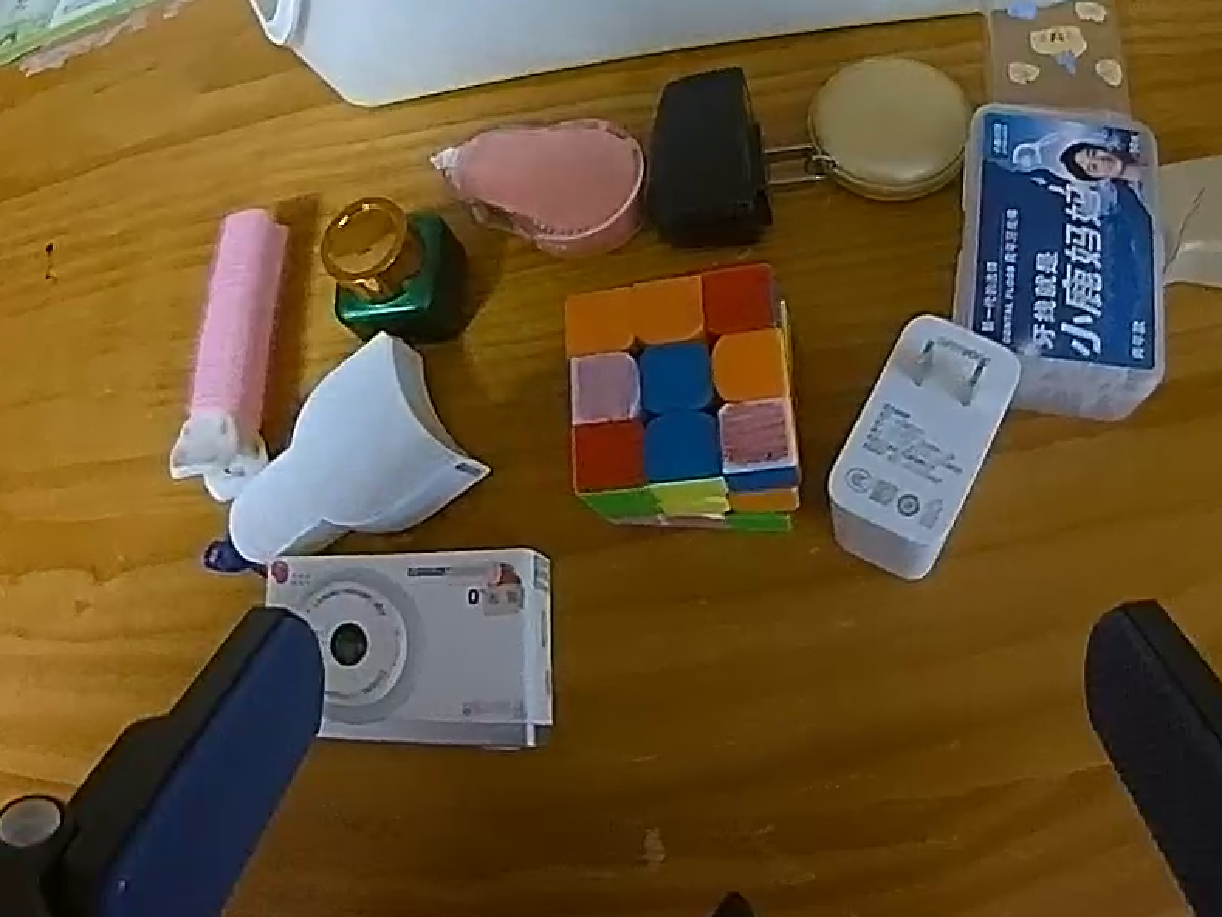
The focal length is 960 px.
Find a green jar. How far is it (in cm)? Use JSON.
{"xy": [398, 271], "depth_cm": 28.1}
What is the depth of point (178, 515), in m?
0.301
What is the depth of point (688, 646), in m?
0.261
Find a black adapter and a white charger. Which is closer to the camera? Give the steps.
Black adapter: pixel (708, 160), depth ~ 29.3 cm
White charger: pixel (914, 449), depth ~ 21.7 cm
Comparison: 21.7 < 29.3
Answer: white charger
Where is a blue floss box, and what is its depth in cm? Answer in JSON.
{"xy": [1060, 254], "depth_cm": 25.3}
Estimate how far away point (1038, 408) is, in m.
0.266
